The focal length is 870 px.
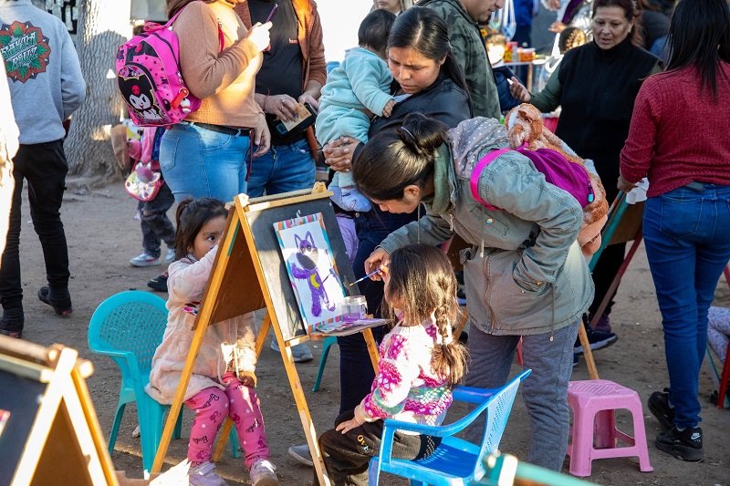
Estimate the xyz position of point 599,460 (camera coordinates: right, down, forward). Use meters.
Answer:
(1.11, 1.03, 4.14)

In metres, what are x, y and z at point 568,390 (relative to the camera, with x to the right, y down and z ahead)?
(0.94, 0.68, 4.02)

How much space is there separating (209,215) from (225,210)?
0.09 m

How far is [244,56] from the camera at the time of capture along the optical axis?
13.9 ft

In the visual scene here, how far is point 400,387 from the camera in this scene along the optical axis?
114 inches

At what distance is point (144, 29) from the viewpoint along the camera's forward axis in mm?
4270

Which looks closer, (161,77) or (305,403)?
(305,403)

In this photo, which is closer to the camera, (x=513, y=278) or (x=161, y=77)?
(x=513, y=278)

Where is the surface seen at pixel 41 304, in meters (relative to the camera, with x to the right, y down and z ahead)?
(-2.29, 0.43, 6.18)

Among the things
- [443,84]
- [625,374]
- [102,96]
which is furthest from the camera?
[102,96]

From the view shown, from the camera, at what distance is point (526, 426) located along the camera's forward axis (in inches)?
176

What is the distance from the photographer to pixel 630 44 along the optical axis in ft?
16.6

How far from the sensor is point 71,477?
1.91m

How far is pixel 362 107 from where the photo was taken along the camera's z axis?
13.1ft

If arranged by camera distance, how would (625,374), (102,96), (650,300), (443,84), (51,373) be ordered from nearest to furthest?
(51,373) < (443,84) < (625,374) < (650,300) < (102,96)

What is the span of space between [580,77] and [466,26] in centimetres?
123

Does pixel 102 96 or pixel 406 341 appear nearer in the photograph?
pixel 406 341

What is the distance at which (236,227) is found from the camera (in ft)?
10.9

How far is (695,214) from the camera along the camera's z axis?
12.9ft

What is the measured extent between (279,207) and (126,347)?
3.32ft

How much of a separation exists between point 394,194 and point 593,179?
0.81 m

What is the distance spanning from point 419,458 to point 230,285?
3.25 feet

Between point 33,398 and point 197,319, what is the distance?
4.98 feet
